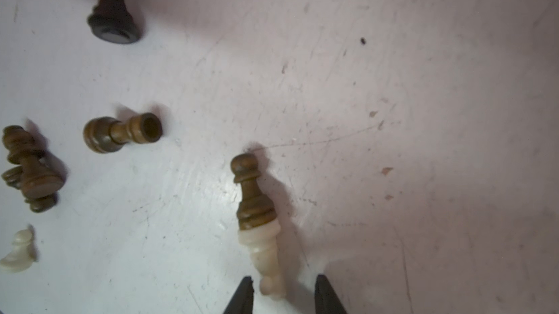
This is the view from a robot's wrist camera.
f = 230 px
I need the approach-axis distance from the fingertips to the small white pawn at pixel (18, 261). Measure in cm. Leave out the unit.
4.2
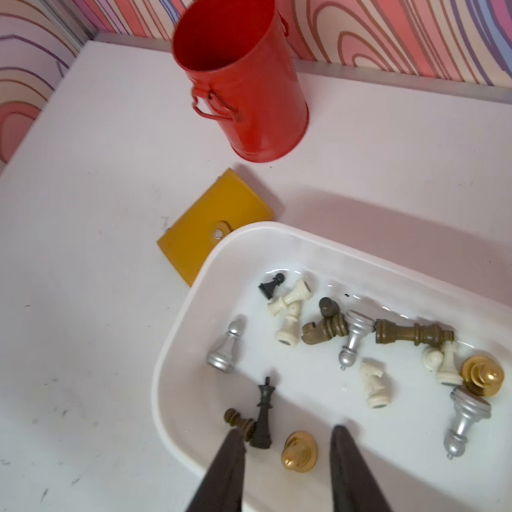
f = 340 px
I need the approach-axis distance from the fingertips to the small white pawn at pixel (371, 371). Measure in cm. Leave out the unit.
13.4
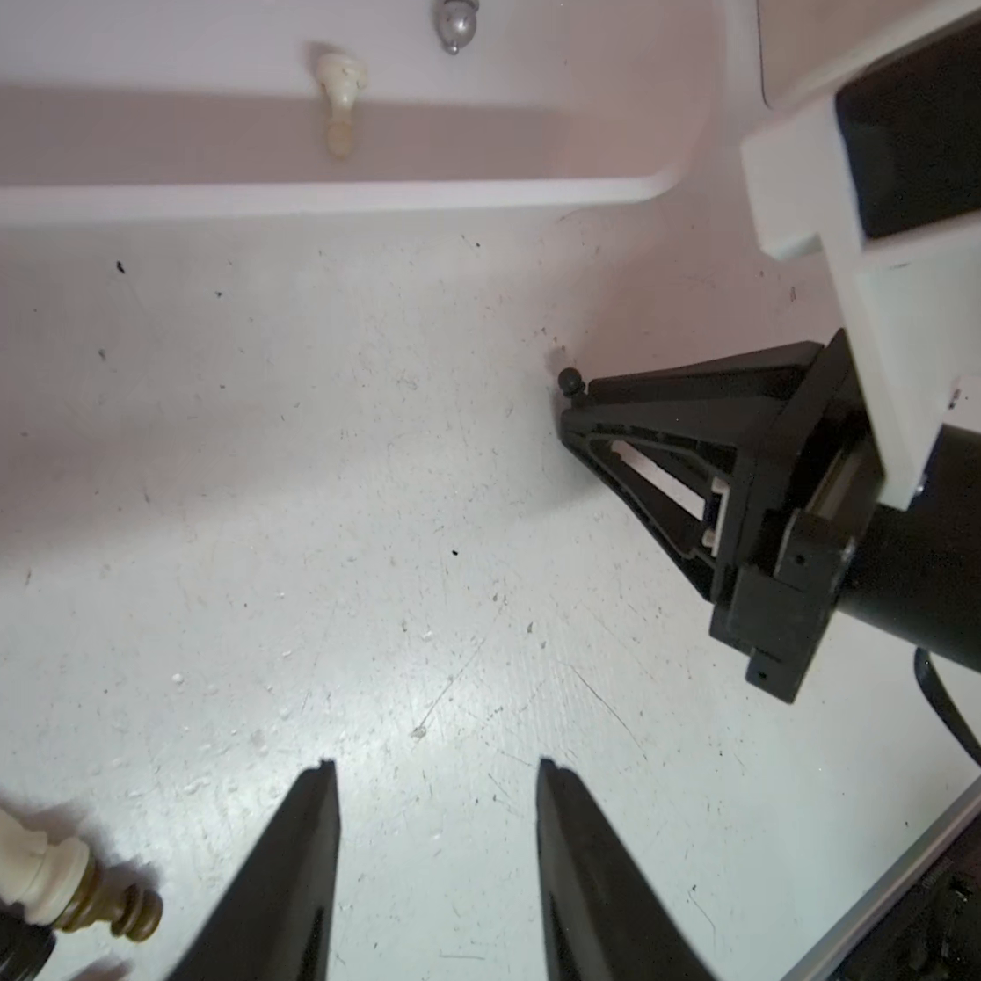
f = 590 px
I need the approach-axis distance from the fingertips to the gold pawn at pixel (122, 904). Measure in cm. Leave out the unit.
2.9
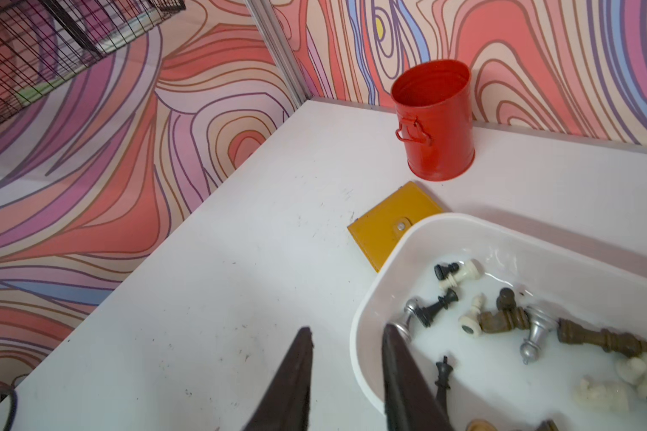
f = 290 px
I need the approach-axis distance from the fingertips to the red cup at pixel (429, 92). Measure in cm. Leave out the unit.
34.8
